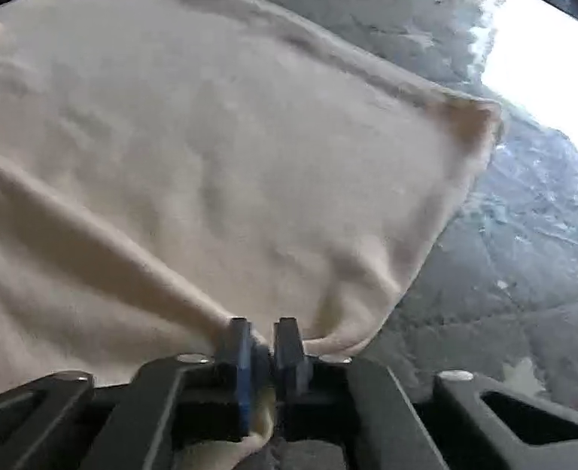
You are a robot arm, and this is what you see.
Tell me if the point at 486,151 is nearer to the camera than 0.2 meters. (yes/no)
No

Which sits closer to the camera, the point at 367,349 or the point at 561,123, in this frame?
The point at 367,349.

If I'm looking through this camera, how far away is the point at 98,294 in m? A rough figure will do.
The point at 98,294 sits about 0.18 meters away.

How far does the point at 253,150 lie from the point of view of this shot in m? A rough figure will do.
I'd say 0.24 meters.

